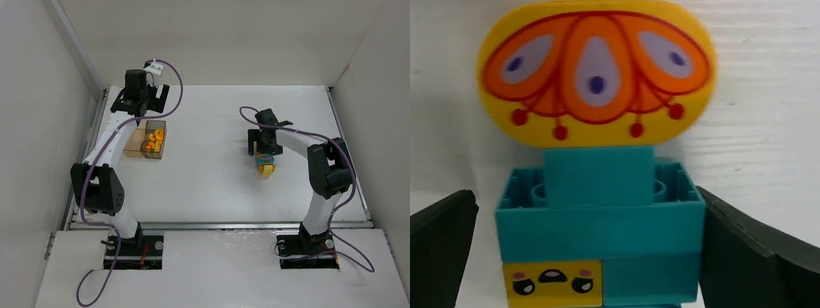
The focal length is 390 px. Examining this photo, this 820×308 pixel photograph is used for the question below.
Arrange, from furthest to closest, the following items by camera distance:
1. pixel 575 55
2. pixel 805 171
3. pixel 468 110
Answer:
pixel 805 171 → pixel 468 110 → pixel 575 55

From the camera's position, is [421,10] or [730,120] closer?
[421,10]

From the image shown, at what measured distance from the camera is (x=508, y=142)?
5.70 inches

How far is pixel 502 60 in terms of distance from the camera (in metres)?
0.097

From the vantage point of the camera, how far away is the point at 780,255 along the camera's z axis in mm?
83

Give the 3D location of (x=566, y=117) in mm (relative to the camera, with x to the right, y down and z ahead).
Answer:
(-13, -9, 102)

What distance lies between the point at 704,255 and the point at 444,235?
82 millimetres

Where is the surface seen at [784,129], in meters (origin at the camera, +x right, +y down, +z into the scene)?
(0.065, -0.009, 0.152)

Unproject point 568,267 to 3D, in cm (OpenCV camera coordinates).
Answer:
(-1.5, 3.6, 12.4)

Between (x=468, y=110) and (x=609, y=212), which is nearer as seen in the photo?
(x=609, y=212)

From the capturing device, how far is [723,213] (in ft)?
0.372

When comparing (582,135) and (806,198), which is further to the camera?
(806,198)

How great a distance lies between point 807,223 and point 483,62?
0.152 m

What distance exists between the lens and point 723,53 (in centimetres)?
13.6

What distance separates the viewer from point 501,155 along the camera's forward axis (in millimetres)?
147

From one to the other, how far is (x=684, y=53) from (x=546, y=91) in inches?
1.44

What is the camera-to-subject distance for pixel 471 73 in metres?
0.131

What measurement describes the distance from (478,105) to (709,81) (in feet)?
0.265

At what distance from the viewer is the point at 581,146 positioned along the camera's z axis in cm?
10.7

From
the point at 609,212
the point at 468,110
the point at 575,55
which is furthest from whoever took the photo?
the point at 468,110

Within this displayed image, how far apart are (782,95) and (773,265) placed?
0.085 meters

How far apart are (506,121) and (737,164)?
0.097 metres

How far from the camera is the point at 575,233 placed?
0.390 feet
